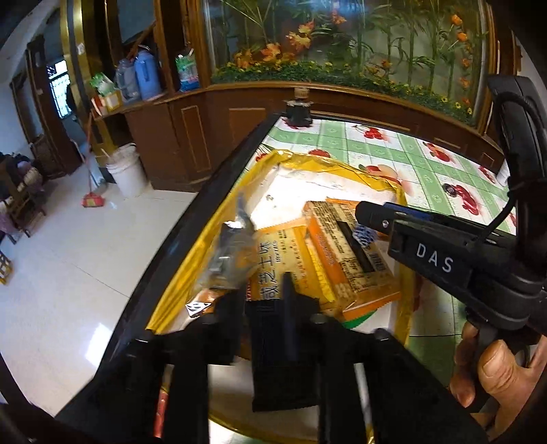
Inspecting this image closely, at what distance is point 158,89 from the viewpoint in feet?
3.504

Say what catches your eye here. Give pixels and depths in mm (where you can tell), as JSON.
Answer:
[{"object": "dark green packet", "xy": [280, 359]}, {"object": "yellow-rimmed tray", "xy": [308, 161], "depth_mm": 269}, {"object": "crinkled silver packet", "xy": [232, 260], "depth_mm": 132}]

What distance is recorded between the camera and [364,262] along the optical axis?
0.160 m

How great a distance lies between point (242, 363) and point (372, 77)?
129.9 centimetres

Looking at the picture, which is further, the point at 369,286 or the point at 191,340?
the point at 369,286

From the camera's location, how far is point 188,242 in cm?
23.2

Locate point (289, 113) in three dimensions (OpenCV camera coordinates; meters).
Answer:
(0.061, -0.255, 0.436)

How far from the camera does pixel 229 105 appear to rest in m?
1.103

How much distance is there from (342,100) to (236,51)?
67.1cm

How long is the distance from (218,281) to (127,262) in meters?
1.316

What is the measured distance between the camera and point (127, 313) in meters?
0.176

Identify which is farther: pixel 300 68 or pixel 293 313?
pixel 300 68

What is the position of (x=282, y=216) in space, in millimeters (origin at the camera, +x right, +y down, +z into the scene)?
(24, -9, 250)

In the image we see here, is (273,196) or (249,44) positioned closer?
(273,196)

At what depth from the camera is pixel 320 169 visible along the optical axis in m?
0.271

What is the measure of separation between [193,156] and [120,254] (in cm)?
83.2

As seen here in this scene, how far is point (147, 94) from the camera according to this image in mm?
1048

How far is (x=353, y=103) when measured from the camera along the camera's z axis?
36.08 inches
